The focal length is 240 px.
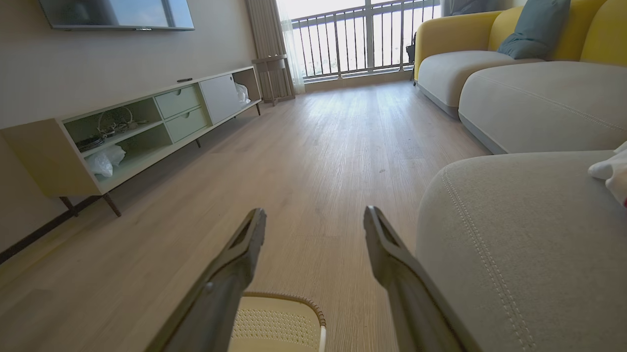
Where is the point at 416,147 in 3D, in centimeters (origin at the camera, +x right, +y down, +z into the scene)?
(56.8, -15.6, 136.0)

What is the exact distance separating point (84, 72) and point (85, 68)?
0.03 meters

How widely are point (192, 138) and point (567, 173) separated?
1.83 m

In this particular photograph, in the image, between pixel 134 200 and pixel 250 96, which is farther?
pixel 250 96

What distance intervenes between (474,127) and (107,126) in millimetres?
1964

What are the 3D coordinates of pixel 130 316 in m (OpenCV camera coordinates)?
(-0.531, 0.407, 0.694)

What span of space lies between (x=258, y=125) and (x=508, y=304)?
2265 millimetres

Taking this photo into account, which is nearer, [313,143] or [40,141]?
[40,141]

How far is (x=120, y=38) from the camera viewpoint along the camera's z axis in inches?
59.68

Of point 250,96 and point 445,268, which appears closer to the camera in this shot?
point 445,268

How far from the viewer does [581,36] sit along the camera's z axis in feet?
3.76

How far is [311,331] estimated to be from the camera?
0.45m

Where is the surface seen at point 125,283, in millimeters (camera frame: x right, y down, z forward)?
(-636, 365, 812)

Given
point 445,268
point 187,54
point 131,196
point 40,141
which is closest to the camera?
point 445,268

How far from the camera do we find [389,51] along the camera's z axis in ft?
10.52

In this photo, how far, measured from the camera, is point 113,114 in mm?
1349

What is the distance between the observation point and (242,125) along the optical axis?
2.45 metres

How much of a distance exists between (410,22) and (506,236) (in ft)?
11.48

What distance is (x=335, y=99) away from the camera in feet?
9.17

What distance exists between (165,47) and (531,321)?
2381 millimetres

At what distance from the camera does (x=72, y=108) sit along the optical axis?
1.26 meters

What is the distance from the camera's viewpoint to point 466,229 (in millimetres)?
339

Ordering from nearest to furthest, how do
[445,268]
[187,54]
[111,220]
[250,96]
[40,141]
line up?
[445,268] → [40,141] → [111,220] → [187,54] → [250,96]
